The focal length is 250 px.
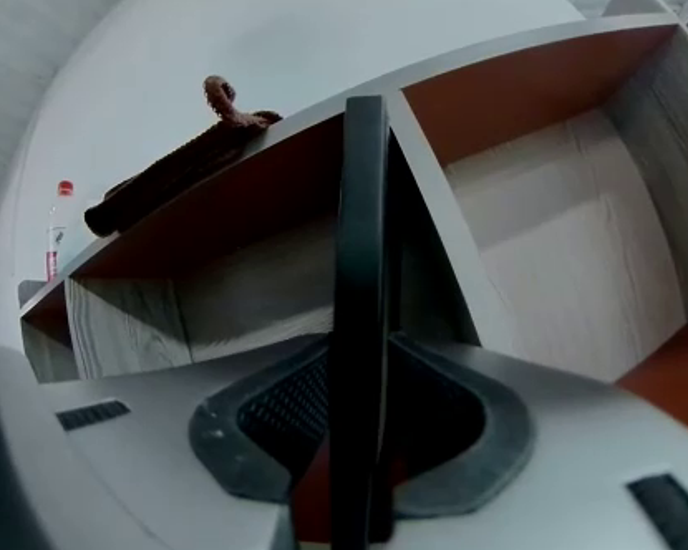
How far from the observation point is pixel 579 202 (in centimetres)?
17.3

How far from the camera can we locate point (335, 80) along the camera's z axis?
221mm

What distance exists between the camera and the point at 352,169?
0.09 m

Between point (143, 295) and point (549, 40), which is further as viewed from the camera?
point (143, 295)

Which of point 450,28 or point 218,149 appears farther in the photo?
point 450,28

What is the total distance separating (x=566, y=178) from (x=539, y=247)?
7.5 centimetres

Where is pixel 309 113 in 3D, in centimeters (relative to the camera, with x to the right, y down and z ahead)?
(-1.8, -7.5, 10.1)

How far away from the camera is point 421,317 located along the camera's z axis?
22.0cm

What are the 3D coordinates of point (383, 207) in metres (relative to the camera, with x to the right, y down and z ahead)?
(0.016, -0.026, 0.094)

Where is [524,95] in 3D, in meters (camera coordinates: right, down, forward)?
(0.121, -0.113, 0.113)

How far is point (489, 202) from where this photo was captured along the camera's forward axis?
0.644 ft

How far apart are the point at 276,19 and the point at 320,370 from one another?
0.44 m

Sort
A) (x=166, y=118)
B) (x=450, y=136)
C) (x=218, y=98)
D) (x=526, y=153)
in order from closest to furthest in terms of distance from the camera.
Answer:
1. (x=218, y=98)
2. (x=450, y=136)
3. (x=526, y=153)
4. (x=166, y=118)

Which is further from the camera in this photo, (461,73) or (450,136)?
(450,136)

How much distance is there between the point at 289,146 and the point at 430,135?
0.304 feet

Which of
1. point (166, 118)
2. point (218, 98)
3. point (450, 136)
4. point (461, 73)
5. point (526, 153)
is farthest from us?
point (166, 118)

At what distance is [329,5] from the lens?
0.719 ft

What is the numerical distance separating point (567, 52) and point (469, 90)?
0.07 meters

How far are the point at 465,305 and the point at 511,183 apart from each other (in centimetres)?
17.1

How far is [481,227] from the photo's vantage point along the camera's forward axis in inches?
7.89

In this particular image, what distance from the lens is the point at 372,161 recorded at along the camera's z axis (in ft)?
0.30

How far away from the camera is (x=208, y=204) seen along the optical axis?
146 millimetres

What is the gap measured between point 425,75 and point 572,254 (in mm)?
211
